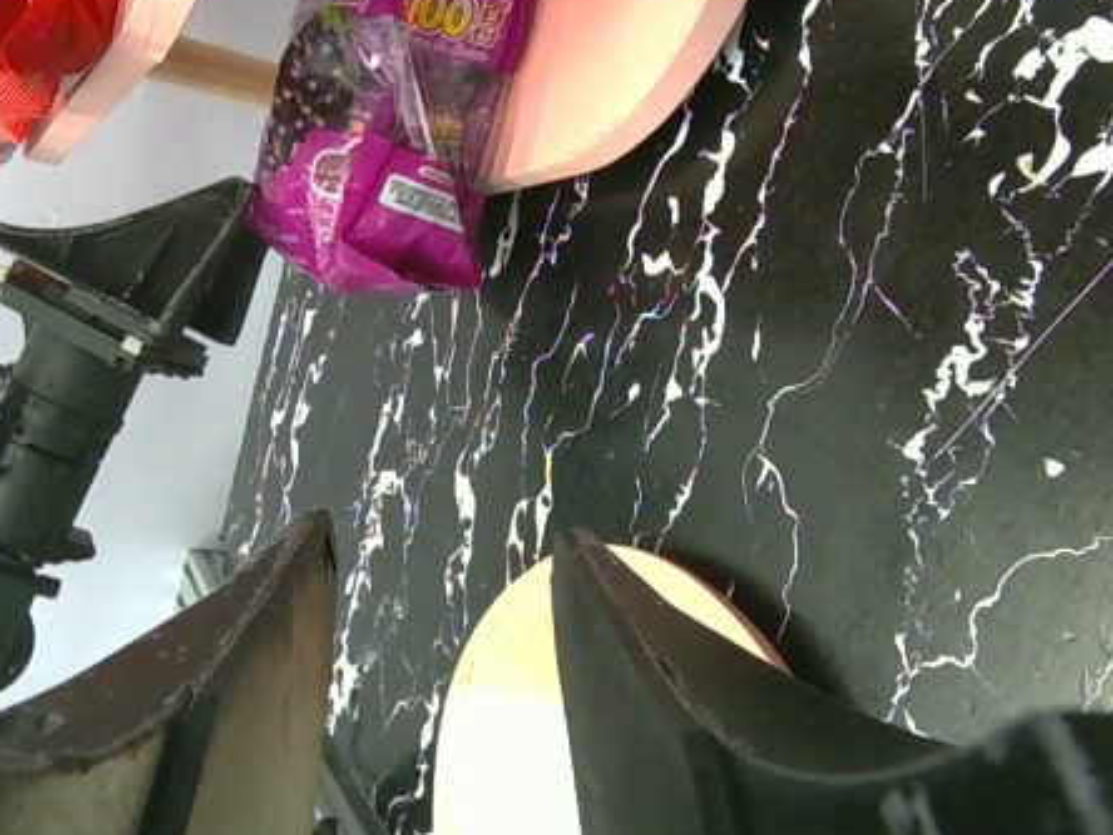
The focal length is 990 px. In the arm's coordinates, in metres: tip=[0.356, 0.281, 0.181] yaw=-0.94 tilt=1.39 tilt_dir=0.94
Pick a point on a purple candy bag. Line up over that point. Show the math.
Purple candy bag: at (402, 51)
Spot straight below the gripper: (1044, 614)
Offset right in the picture ≈ -0.152 m
Offset up in the picture ≈ 0.235 m
Picture right, in the arm's axes = (cos(yaw), sin(yaw)) = (cos(-0.94), sin(-0.94)) = (0.590, -0.808)
Picture up, in the arm's axes = (-sin(yaw), cos(yaw)) = (0.808, 0.590)
Move = offset right * picture right + offset up * picture up = -0.152 * (0.590, -0.808) + 0.235 * (0.808, 0.590) = (0.100, 0.261) m
New position = tip + move = (0.356, 0.281) + (0.100, 0.261) = (0.456, 0.542) m
Distance to move = sqrt(0.100^2 + 0.261^2) = 0.280 m
Lined up already (within 0.02 m)? 0.280 >= 0.02, so no
